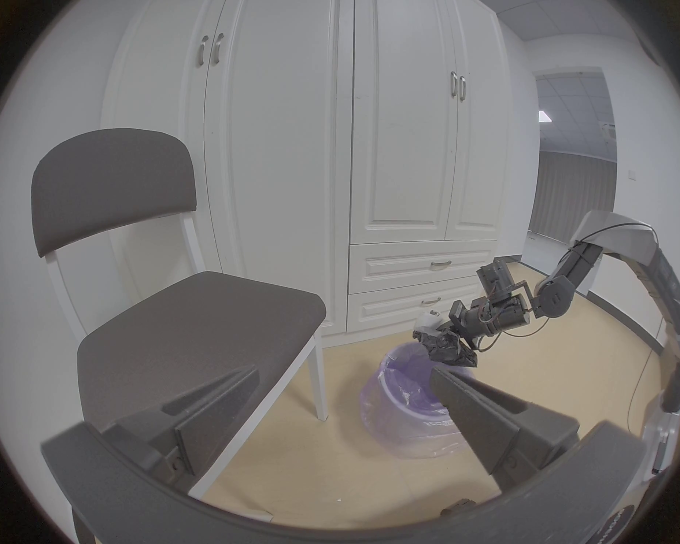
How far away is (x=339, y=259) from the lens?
2.005 feet

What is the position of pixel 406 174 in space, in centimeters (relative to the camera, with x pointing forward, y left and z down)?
(54.8, -20.9, -31.2)

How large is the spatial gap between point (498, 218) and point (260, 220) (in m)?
1.019

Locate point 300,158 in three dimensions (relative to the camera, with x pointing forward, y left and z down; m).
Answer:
(0.460, 0.106, -0.303)

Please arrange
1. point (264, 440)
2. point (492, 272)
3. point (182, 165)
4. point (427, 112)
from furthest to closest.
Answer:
point (427, 112) > point (264, 440) > point (182, 165) > point (492, 272)

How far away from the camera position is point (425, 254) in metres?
0.692

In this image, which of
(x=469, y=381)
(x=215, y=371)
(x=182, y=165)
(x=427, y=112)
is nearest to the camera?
(x=469, y=381)

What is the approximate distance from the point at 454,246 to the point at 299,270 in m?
0.629

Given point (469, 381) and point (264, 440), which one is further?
point (264, 440)

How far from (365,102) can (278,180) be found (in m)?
0.338

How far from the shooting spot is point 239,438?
0.501ft

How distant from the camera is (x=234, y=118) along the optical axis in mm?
370

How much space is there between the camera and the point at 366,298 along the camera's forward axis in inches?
27.74

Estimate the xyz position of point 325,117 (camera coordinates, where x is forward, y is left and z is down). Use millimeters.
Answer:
(428, 41, -415)

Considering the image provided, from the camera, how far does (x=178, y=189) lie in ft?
1.115

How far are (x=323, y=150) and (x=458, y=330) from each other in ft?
1.806

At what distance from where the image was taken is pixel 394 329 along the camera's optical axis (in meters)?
0.831

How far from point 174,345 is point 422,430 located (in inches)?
17.38

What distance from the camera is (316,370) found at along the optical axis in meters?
0.376

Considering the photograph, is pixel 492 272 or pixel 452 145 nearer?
pixel 492 272

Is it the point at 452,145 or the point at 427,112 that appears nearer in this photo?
the point at 427,112

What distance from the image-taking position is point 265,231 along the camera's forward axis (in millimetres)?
516

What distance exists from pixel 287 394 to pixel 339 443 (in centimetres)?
24.0
